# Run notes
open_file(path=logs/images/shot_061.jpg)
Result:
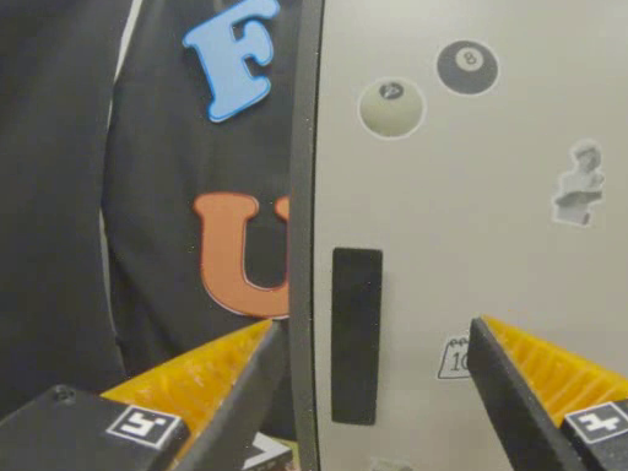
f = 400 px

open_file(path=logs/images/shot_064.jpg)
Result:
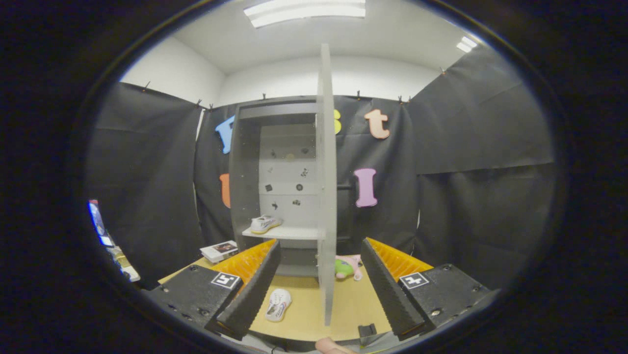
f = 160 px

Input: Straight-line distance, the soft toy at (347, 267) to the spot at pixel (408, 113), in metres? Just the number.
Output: 1.271
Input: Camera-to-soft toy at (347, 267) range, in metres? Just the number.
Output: 0.638
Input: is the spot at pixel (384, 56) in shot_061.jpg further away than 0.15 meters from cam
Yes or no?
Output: yes
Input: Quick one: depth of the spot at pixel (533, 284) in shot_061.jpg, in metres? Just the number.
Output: 0.258
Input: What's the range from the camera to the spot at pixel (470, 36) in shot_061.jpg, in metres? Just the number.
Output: 0.252
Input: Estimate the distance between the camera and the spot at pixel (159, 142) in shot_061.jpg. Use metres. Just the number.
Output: 1.042
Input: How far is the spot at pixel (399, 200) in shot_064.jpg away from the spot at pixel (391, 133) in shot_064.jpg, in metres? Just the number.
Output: 0.557
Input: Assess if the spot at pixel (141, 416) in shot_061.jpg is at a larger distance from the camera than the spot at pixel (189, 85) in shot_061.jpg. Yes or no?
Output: no
